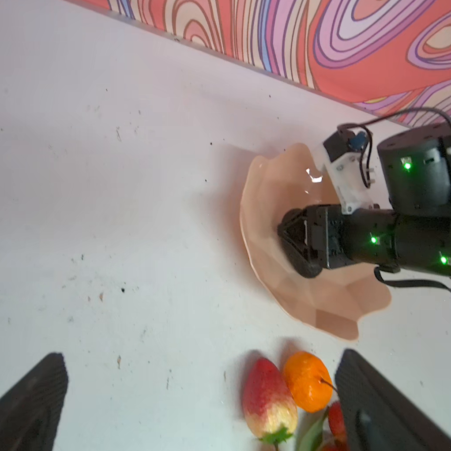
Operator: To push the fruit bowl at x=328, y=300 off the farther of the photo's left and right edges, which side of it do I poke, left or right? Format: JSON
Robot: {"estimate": "right"}
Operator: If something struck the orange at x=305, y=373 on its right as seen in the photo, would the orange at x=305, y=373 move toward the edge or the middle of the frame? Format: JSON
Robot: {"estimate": "the middle"}
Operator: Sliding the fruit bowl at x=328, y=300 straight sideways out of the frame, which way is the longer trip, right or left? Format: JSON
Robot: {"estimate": "left"}
